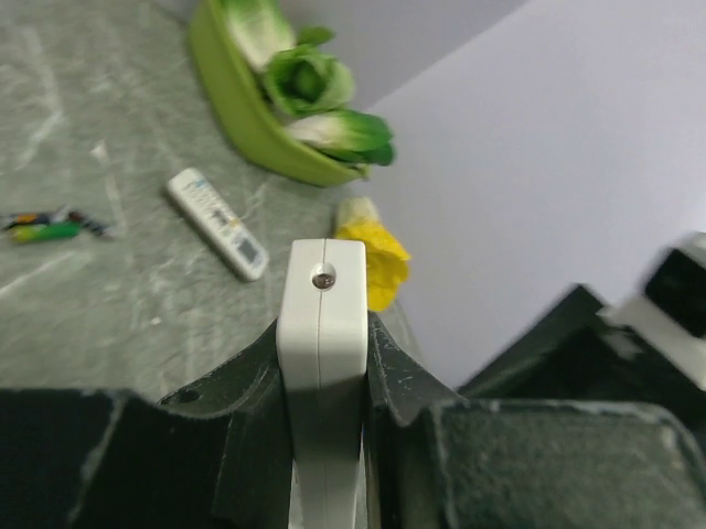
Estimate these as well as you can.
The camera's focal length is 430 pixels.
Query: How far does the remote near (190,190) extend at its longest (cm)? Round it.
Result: 13 cm.
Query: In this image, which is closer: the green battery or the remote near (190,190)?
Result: The green battery, I think.
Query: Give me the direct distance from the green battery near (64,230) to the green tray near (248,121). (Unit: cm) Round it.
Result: Looks like 30 cm.
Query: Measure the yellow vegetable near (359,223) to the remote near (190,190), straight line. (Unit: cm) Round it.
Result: ~31 cm
